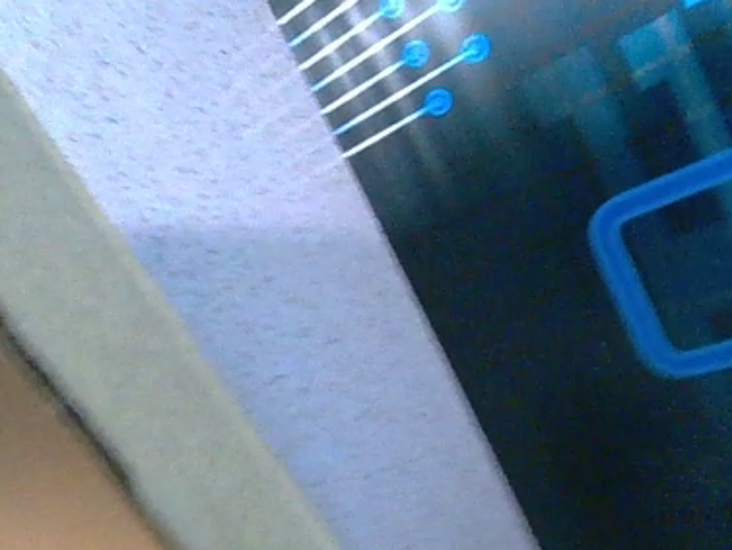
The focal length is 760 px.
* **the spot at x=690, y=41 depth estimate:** 18.7 inches
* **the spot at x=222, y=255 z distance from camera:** 17.8 inches
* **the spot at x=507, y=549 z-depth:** 23.2 inches
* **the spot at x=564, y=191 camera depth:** 21.0 inches
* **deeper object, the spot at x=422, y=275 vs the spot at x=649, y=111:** the spot at x=422, y=275
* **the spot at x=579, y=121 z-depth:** 20.3 inches
